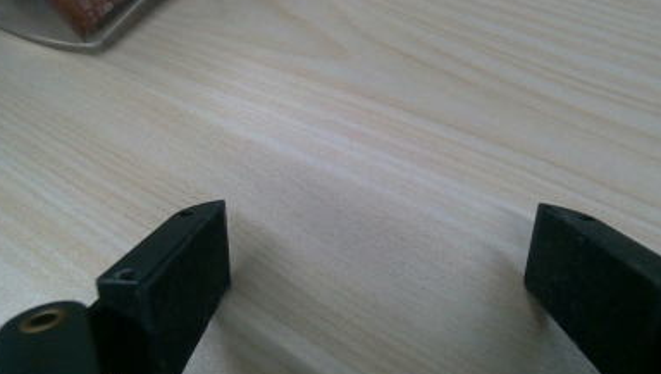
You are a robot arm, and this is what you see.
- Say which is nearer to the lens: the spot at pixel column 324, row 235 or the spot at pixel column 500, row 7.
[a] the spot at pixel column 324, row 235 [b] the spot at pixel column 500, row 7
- [a]
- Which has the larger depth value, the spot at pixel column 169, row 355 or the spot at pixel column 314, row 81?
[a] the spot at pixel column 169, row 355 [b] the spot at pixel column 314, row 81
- [b]
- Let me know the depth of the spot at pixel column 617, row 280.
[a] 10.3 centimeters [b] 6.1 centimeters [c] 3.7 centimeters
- [b]
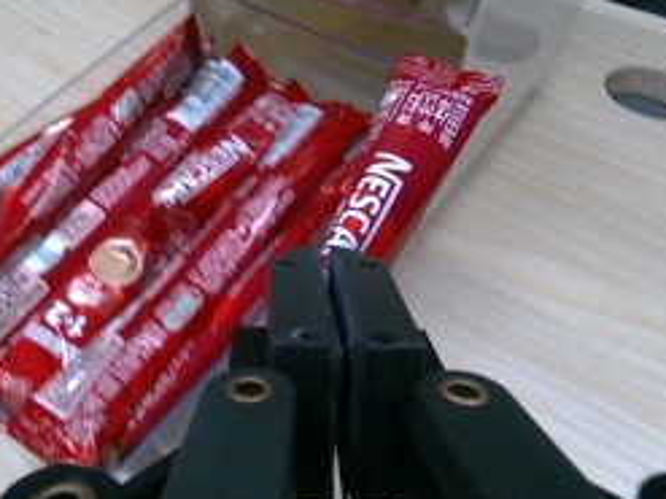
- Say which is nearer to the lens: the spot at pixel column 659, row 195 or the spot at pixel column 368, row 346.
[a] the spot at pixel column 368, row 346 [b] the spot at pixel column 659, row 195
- [a]
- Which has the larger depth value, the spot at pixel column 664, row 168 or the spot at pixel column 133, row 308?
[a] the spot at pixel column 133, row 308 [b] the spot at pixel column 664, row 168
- [b]
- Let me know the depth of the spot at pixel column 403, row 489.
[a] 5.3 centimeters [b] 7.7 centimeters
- [b]
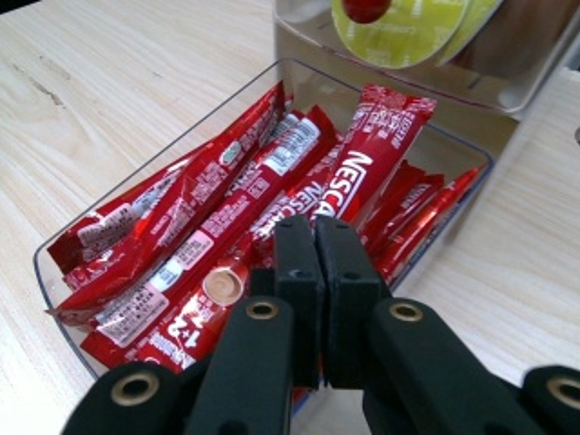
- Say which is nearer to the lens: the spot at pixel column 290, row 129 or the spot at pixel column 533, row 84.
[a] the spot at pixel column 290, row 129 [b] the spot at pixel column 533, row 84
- [b]
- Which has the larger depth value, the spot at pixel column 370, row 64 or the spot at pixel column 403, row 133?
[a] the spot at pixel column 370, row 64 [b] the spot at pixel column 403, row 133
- [a]
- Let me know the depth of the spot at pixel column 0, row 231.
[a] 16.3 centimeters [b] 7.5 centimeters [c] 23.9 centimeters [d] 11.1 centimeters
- [c]
